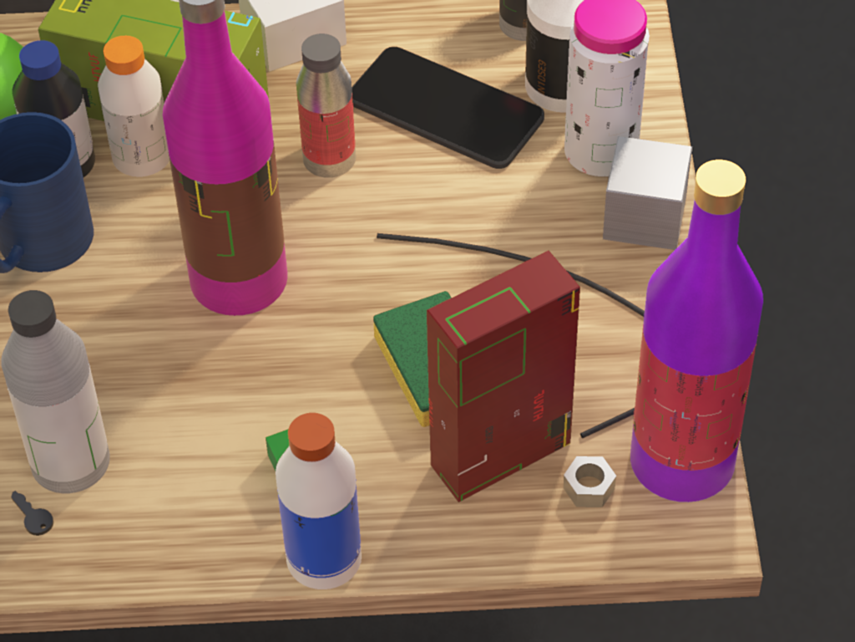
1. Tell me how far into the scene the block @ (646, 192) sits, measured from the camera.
About 1.63 m.
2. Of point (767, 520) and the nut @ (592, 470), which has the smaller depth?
The nut @ (592, 470).
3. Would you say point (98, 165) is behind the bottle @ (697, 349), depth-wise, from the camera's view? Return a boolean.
True
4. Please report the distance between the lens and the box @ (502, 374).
About 1.44 m.
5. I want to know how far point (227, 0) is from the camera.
About 1.98 m.
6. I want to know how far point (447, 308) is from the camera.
About 1.41 m.
